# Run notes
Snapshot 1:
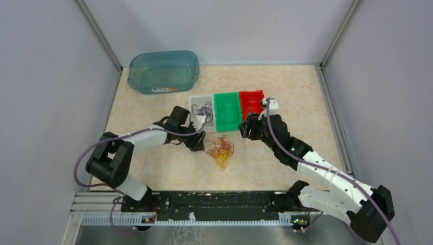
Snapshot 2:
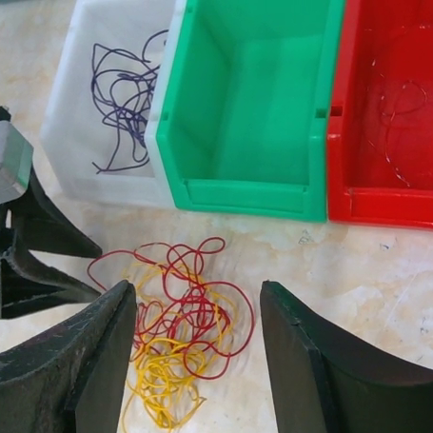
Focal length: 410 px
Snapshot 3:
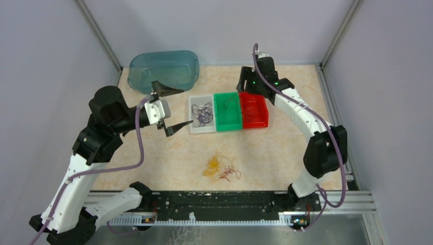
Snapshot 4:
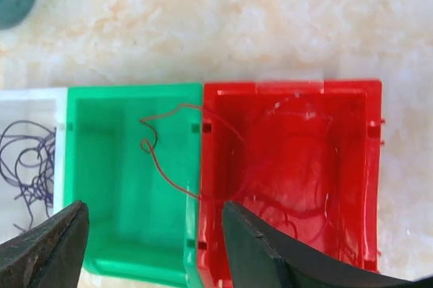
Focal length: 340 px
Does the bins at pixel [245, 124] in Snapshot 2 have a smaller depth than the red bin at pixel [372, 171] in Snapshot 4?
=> no
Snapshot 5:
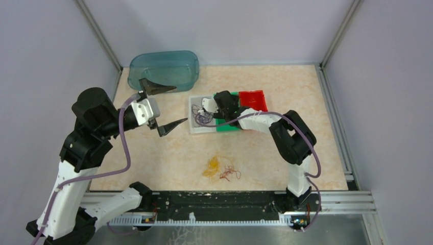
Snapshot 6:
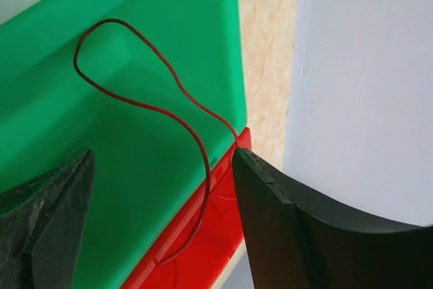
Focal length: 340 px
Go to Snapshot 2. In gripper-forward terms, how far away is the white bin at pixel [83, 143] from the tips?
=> 9.1 inches
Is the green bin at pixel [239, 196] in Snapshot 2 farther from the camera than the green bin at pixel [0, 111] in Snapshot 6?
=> yes
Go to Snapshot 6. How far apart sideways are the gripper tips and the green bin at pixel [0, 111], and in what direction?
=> left by 3.1 inches
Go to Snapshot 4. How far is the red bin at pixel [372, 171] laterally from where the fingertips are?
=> right by 5.5 inches
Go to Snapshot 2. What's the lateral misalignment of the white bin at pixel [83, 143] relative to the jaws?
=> left by 4.5 inches
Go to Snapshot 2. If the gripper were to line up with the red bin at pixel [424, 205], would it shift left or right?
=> right
